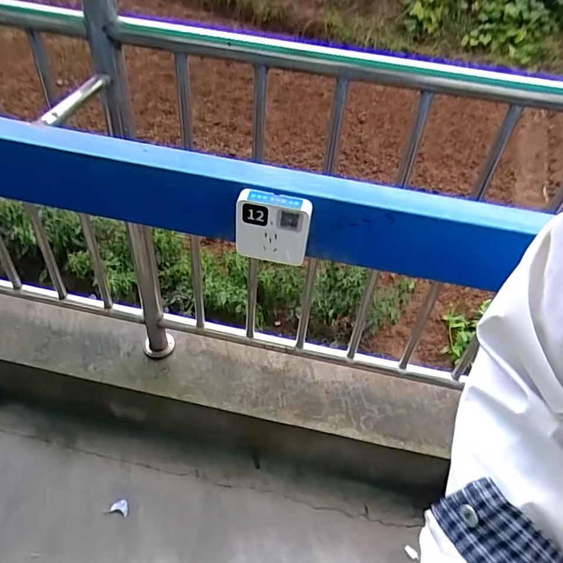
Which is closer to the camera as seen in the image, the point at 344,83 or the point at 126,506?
the point at 344,83

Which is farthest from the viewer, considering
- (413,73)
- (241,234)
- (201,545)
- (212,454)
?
(212,454)

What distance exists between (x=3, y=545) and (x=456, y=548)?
1089 millimetres

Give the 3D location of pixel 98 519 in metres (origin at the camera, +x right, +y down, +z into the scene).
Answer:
(-0.435, 0.566, 1.067)

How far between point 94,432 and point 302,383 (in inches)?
22.40

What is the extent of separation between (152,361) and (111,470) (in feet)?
0.957

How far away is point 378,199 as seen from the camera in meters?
0.518

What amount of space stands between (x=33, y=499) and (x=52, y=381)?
274 mm

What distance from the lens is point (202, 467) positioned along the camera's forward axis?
1.174 meters

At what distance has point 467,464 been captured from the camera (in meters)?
0.331

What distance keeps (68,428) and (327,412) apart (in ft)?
2.258

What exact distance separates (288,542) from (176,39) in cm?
110.1

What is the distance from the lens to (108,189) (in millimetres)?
569

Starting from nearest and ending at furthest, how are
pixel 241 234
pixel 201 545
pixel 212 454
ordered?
1. pixel 241 234
2. pixel 201 545
3. pixel 212 454

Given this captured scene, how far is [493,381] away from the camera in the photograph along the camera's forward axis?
331 millimetres

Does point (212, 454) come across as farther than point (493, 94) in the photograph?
Yes

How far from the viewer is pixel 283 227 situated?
1.742 feet

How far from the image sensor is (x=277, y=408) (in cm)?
112.6

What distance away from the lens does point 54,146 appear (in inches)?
20.80

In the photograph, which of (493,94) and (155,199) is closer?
(155,199)

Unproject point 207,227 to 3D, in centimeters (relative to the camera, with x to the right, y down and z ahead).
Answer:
(-9.5, -7.0, 58.0)

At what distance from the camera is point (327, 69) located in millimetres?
661

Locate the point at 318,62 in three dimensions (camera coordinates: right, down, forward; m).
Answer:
(0.053, -0.310, 0.635)
